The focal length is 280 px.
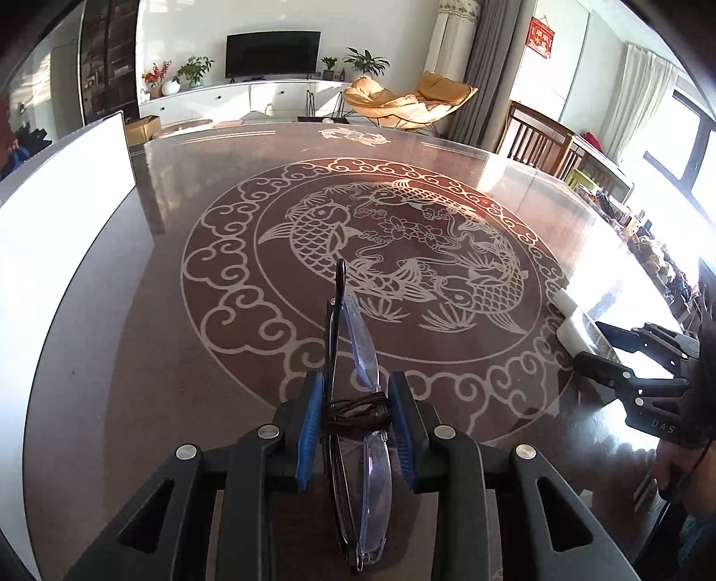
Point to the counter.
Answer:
[560, 188]

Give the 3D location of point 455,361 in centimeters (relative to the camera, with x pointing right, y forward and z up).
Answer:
(6.3, 15.5, -3.1)

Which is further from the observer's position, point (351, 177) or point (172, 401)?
point (351, 177)

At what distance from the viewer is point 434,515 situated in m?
0.099

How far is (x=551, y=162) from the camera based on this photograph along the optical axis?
150.5 cm

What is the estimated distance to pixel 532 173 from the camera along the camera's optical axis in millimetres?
497

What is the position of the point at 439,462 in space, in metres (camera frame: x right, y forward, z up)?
(0.025, 0.066, -0.043)

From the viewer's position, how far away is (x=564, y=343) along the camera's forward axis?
0.574 feet

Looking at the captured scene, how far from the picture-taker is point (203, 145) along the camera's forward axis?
12.59 inches

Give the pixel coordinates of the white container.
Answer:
[67, 215]

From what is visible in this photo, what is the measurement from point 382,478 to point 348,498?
0.056 feet

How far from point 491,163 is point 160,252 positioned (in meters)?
0.571

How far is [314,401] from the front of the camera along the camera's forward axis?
94 mm

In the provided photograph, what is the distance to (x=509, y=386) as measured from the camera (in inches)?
5.82

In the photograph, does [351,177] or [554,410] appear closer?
[554,410]

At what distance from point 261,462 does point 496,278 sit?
8.66 inches

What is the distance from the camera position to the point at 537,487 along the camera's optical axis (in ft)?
0.156

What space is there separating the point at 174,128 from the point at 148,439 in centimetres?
289.5

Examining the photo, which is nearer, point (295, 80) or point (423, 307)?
point (423, 307)
